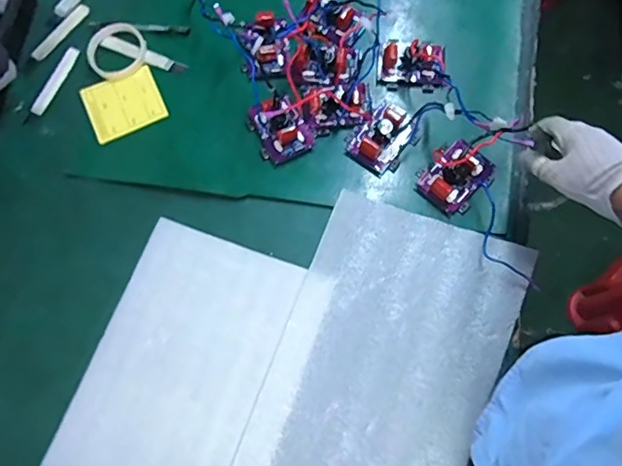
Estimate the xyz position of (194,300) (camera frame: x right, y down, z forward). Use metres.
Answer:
(-0.153, 0.088, 0.648)

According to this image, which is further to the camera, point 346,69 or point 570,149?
point 346,69

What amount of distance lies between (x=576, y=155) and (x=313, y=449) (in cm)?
44.2

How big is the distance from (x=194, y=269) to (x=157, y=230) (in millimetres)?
79

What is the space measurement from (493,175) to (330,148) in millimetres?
231

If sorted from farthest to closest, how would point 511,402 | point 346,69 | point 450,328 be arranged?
point 346,69 > point 450,328 > point 511,402

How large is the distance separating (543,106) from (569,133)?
4.164 feet

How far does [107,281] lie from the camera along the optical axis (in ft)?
2.230

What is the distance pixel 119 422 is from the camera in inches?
23.88

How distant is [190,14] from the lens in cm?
78.4

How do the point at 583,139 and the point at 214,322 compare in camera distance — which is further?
the point at 214,322

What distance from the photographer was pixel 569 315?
4.530 feet

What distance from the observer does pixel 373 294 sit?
2.105ft

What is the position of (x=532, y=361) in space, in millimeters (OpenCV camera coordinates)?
(224, 130, 504)

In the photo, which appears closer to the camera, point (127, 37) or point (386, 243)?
point (386, 243)

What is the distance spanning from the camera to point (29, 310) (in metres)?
0.665

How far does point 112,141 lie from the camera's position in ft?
2.378

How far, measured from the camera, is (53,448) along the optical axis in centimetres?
60.4

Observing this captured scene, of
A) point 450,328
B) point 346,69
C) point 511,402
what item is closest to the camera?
point 511,402

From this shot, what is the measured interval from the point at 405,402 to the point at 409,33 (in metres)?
0.540

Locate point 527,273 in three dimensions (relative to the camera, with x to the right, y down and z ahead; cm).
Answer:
(27.8, 5.2, 64.0)

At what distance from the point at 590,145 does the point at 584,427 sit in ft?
0.920

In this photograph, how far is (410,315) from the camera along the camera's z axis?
0.635 metres
